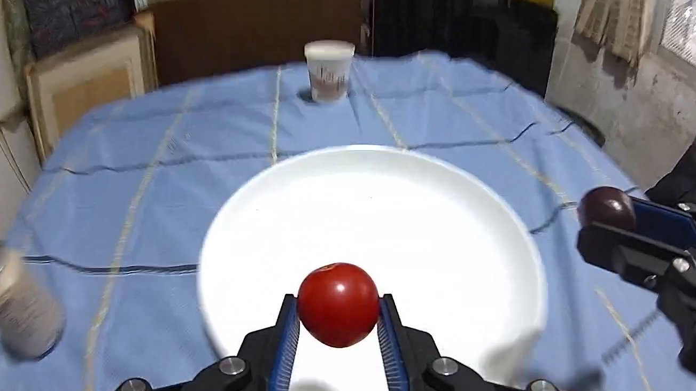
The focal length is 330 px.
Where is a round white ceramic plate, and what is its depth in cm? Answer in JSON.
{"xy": [475, 213], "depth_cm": 28.1}
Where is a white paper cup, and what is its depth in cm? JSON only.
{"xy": [330, 70], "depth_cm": 42.9}
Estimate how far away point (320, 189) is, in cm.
30.5
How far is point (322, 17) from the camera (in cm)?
110.2
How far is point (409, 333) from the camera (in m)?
0.096
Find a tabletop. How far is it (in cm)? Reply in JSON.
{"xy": [138, 193], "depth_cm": 32.4}
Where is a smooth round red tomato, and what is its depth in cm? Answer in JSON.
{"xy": [337, 310], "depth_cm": 10.7}
